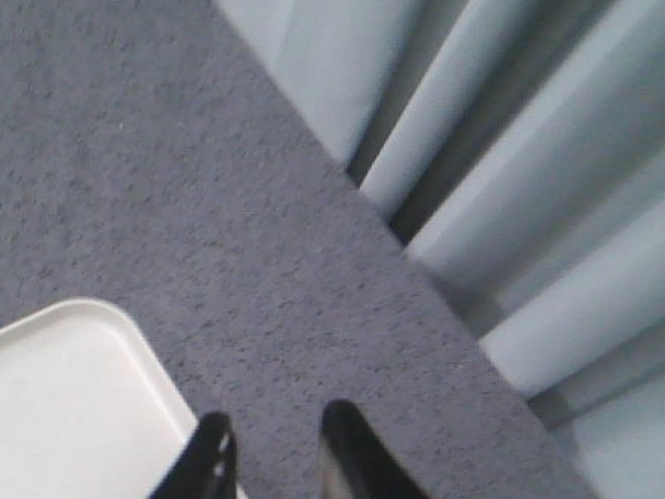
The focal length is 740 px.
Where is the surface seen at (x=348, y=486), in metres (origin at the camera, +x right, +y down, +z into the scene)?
(0.002, 0.028, 0.088)

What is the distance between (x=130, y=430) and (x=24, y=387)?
0.06 meters

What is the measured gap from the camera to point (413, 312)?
52.2 centimetres

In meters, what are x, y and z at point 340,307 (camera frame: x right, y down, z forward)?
(0.005, 0.039, 0.500)

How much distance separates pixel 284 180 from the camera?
1.772 feet

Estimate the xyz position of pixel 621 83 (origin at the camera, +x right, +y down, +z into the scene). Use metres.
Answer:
(0.149, -0.086, 0.403)

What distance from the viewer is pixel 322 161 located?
56.3 centimetres

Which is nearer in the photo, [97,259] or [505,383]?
[97,259]

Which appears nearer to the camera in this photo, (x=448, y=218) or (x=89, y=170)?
(x=89, y=170)

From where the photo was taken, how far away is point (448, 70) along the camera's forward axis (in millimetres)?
468

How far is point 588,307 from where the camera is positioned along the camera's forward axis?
0.46 m

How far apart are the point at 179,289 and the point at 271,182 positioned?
4.59 inches

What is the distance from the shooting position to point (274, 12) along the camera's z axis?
1.851 feet

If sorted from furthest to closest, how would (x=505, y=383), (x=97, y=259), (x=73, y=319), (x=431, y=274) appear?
(x=431, y=274)
(x=505, y=383)
(x=97, y=259)
(x=73, y=319)

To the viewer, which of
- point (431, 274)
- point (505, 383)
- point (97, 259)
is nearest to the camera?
point (97, 259)

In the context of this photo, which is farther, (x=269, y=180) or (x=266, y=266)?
(x=269, y=180)

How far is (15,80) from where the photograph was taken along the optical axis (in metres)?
0.50

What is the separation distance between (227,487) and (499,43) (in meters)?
0.41

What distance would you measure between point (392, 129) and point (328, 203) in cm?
7.0

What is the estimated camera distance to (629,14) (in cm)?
37.8

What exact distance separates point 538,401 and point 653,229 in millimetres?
173

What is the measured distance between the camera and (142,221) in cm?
47.7

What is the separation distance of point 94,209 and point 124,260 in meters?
0.04
